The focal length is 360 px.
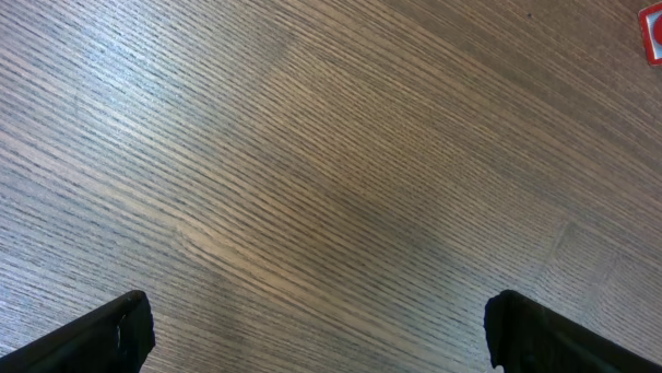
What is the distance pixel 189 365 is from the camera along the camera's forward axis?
0.145 metres

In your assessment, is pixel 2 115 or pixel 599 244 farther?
pixel 599 244

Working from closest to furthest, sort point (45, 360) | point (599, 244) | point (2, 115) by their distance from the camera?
point (45, 360) < point (2, 115) < point (599, 244)

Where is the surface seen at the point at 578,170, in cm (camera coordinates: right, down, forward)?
(12.7, -0.8, 18.2)

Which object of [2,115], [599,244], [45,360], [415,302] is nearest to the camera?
[45,360]

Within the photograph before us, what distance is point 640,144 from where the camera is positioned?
7.49 inches

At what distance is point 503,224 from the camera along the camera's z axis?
0.571ft

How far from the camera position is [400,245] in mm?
163

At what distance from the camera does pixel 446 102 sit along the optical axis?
0.165m

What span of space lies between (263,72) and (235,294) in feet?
0.306

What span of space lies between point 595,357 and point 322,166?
0.365 feet

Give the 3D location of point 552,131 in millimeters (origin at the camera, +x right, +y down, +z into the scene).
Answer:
(111, -28, 178)

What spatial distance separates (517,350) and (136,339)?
94 millimetres

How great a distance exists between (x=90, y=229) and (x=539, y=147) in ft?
0.672

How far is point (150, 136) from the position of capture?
0.455 ft

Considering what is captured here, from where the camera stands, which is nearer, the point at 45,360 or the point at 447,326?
the point at 45,360

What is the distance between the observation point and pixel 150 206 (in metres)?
0.140

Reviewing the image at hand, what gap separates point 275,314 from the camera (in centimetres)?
15.2

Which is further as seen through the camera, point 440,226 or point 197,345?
point 440,226

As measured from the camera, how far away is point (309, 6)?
0.150 meters

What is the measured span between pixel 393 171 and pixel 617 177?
12.7 cm

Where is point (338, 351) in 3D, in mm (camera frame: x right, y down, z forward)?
(3, 74, 158)

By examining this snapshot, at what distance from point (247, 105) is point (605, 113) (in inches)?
7.18
